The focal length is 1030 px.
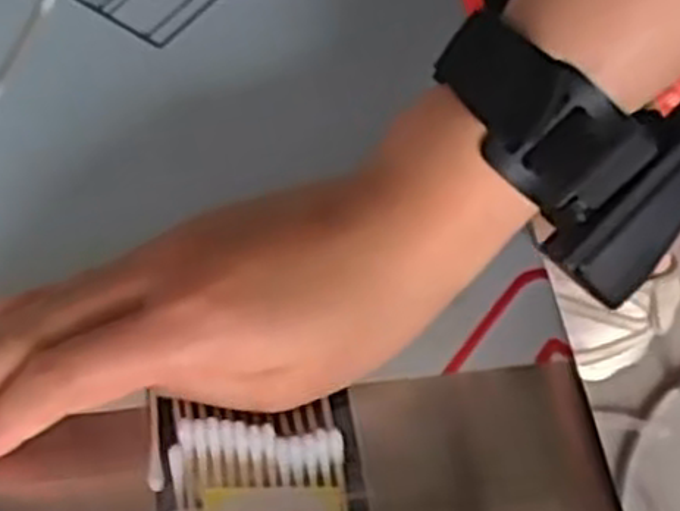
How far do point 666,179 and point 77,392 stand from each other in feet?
0.607

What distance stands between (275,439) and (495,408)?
0.228ft

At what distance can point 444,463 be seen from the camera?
0.309 metres

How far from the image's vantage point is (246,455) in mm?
299

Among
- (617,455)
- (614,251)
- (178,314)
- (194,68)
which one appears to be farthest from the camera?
(617,455)

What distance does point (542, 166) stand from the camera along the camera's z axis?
0.955ft

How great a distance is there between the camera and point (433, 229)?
0.974 ft

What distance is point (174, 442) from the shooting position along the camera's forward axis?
0.305 metres

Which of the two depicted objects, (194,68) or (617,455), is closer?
(194,68)

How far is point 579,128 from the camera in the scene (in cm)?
28.9

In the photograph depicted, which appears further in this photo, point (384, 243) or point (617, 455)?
point (617, 455)

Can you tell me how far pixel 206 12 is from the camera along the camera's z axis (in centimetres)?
42.5

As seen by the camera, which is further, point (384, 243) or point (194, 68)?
point (194, 68)

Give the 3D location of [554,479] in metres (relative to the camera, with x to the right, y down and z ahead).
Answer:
(0.062, 0.066, 0.309)

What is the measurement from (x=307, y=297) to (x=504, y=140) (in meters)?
0.070

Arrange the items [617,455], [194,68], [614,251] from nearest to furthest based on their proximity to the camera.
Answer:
[614,251] < [194,68] < [617,455]

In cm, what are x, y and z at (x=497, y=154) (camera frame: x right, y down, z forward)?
(4.4, -2.8, 29.5)

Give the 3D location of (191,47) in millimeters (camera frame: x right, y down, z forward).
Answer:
(-60, -85, 415)

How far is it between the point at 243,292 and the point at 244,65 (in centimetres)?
15.8

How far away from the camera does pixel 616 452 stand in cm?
78.6

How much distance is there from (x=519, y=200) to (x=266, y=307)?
0.079 m

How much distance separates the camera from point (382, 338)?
0.302 meters

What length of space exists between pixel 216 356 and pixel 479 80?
0.107 meters
